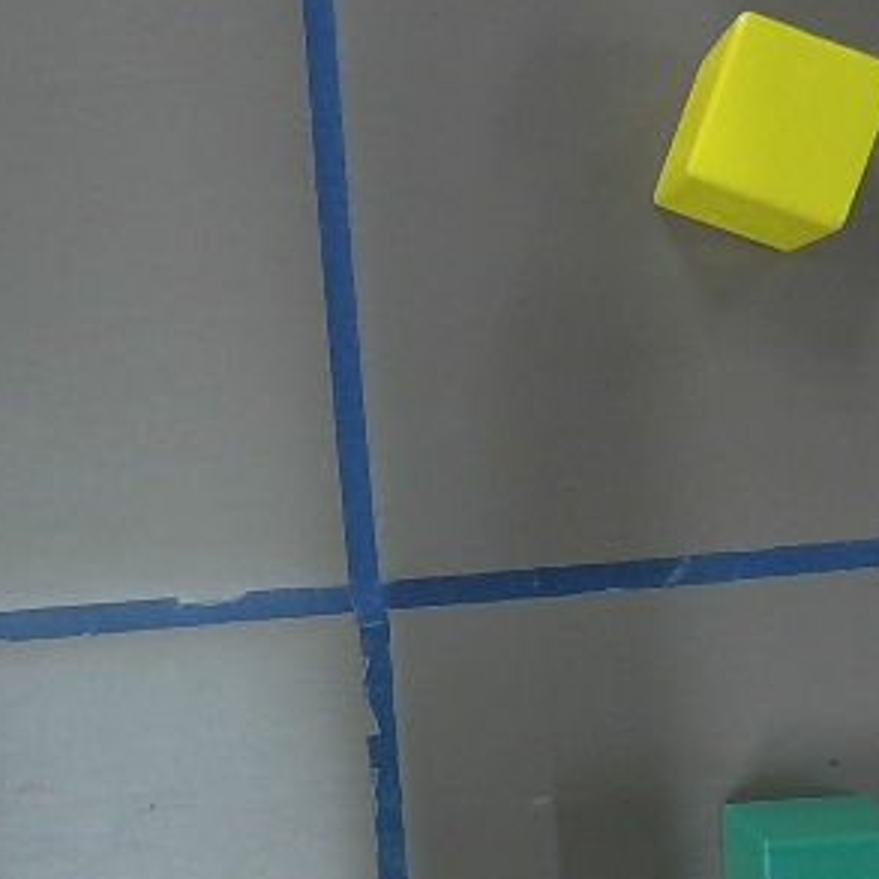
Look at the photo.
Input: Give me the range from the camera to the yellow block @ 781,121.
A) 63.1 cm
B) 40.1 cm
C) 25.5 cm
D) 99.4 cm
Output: B
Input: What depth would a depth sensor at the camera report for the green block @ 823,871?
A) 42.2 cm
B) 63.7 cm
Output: A
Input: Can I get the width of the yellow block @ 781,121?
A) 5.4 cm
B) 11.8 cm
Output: A
